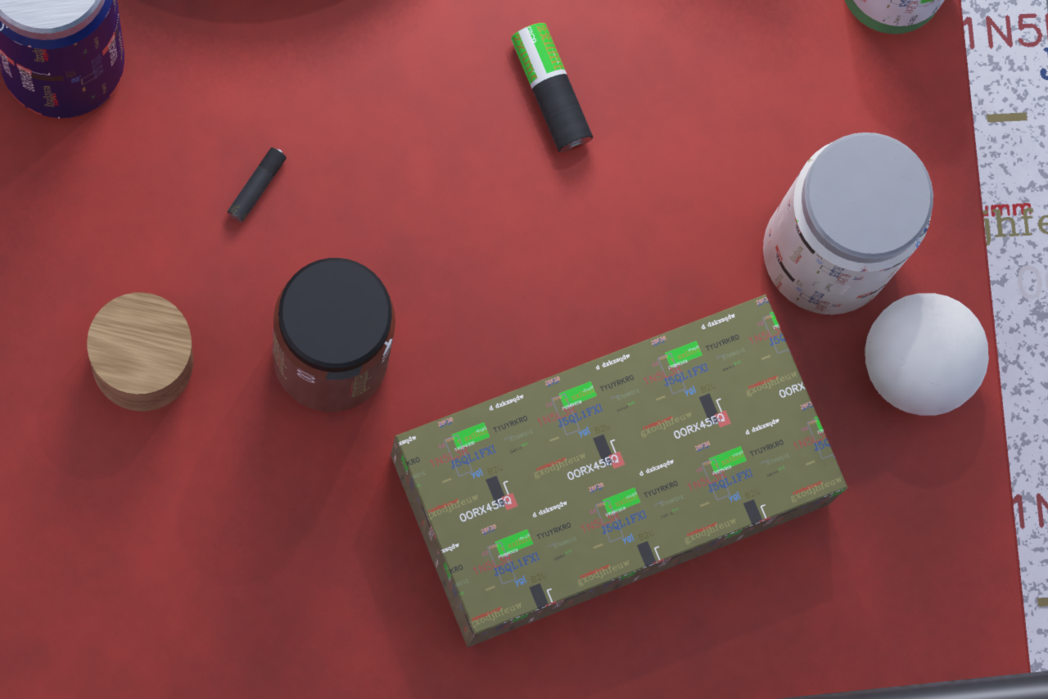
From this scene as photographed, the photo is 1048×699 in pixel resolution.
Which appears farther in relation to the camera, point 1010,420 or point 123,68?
point 1010,420

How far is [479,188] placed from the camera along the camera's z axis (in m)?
1.767

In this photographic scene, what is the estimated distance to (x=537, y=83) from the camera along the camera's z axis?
1.764m

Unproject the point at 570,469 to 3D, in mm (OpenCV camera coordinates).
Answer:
(24, 63, 1677)

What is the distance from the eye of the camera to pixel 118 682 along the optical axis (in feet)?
5.564

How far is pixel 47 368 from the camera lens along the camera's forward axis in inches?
68.00

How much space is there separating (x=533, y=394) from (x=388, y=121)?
19.1cm

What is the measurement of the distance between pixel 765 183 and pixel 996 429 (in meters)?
0.187

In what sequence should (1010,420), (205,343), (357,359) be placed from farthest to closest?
(1010,420) → (205,343) → (357,359)

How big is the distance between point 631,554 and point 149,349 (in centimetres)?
27.6

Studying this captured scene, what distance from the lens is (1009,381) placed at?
2.424 m

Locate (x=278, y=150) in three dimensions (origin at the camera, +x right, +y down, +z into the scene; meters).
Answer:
(-0.134, -0.109, 1.752)

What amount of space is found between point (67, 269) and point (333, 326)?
191mm

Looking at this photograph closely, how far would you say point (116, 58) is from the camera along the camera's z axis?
171.6 cm

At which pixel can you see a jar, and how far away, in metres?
(332, 335), 1.626 metres

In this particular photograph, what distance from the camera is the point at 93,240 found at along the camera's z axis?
5.721 ft

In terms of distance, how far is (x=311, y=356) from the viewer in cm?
162.3
